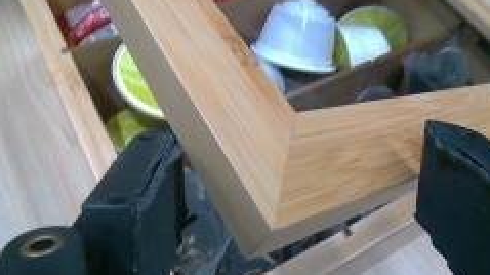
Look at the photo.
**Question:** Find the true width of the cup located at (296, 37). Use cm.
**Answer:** I'd estimate 4.1 cm.

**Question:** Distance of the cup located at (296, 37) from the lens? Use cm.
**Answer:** 24.7 cm or so.

